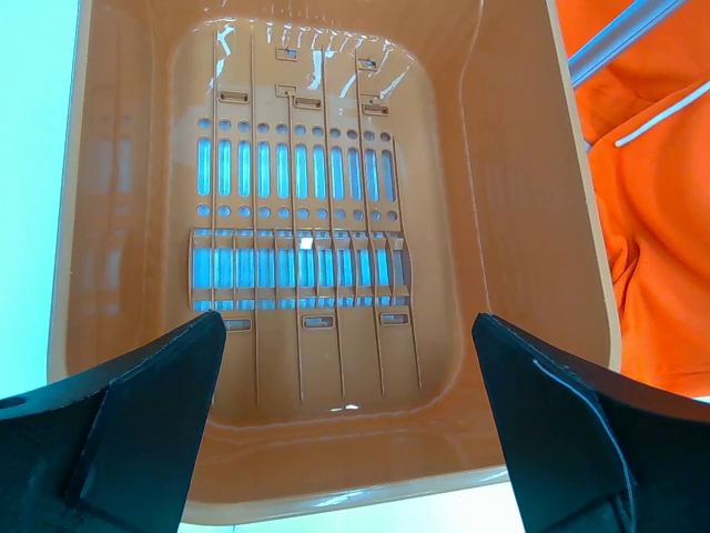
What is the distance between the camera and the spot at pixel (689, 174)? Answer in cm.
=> 38.9
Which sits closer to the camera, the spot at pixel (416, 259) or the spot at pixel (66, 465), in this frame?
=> spot at pixel (66, 465)
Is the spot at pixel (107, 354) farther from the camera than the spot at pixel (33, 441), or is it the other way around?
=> spot at pixel (107, 354)
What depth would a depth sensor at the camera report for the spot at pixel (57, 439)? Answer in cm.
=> 6.6
